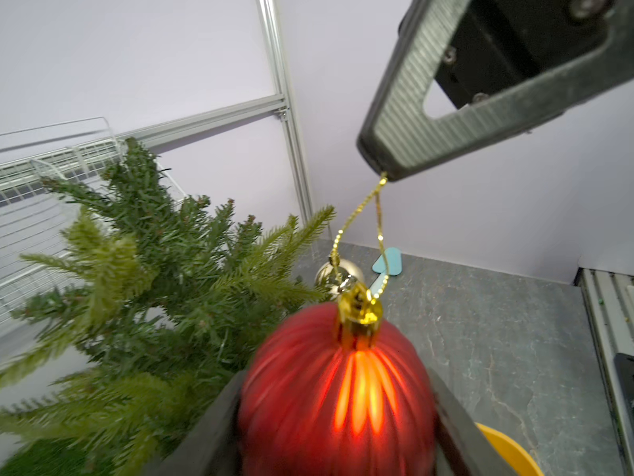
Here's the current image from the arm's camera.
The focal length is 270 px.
Please report the distance between the lens and point x=526, y=43. Answer in inches. 3.0 inches
Estimate the camera's range to point x=535, y=312. Answer in inches. 19.8 inches
How far away does point x=187, y=212 sit from the point where this was shot, in inches? 9.7 inches
Of point x=256, y=455 and point x=214, y=168, which one is farther from the camera? point x=214, y=168
